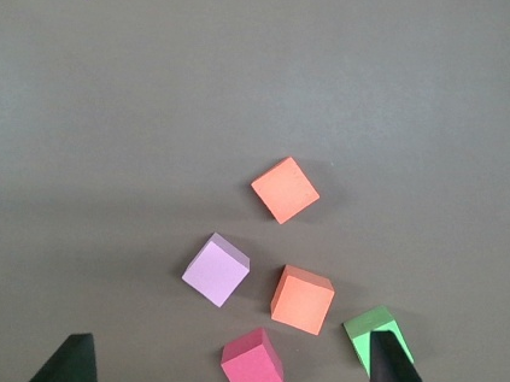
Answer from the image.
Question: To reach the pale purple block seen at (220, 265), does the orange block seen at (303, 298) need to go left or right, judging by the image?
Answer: left

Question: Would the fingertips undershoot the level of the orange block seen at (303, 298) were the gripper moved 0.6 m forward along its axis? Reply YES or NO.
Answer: NO

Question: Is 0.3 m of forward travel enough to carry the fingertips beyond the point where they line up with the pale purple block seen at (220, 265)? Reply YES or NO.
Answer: NO

